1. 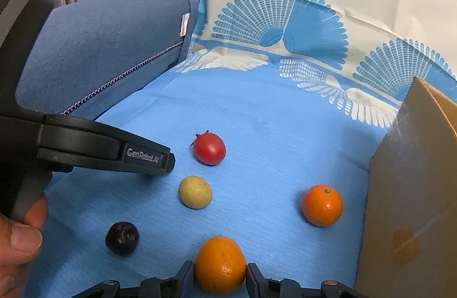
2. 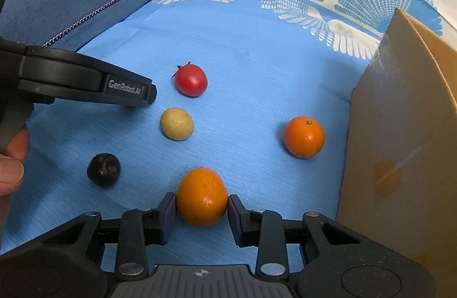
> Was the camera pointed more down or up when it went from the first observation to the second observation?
Down.
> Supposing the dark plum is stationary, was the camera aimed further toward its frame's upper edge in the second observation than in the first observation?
No.
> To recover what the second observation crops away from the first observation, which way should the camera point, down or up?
Up.
